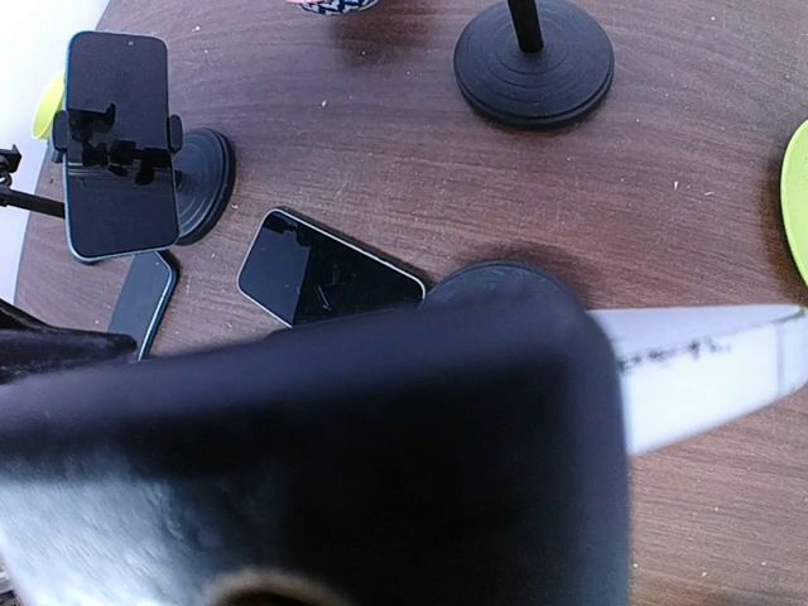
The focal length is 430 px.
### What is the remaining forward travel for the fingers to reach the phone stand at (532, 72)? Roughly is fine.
Approximately 0.22 metres.

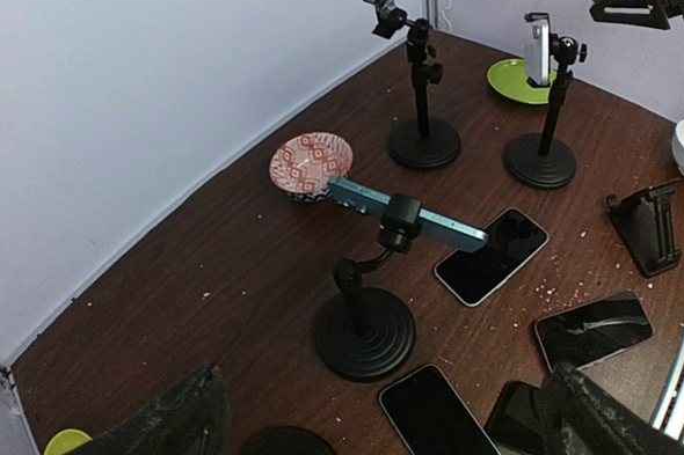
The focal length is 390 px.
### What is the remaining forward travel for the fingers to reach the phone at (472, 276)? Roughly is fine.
Approximately 0.30 metres.

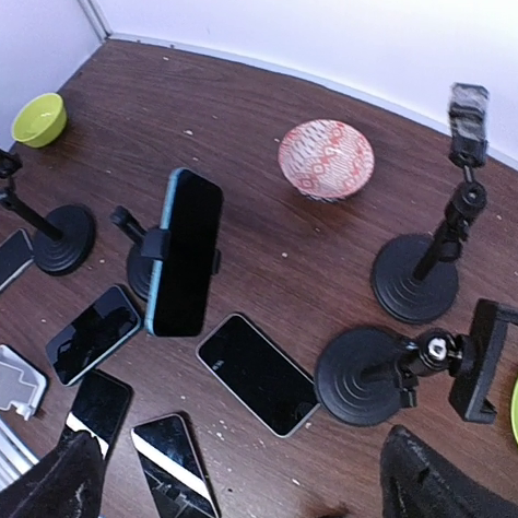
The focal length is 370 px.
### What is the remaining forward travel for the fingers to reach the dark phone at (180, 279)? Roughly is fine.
Approximately 0.22 metres.

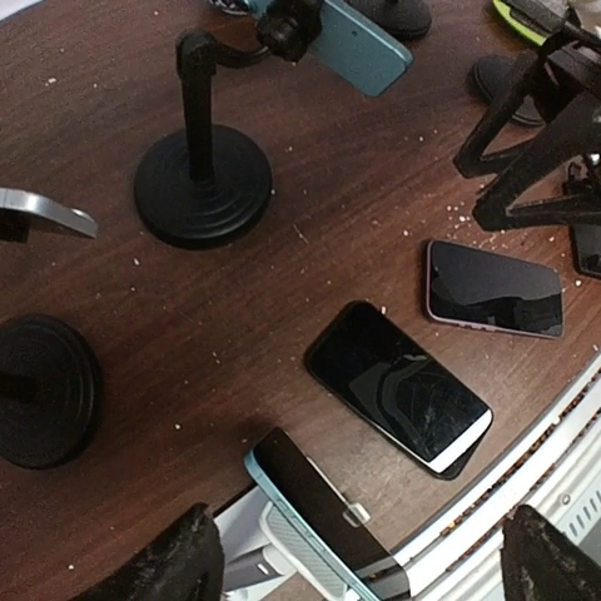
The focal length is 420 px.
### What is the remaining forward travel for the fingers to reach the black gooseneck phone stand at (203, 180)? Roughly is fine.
Approximately 0.25 metres.

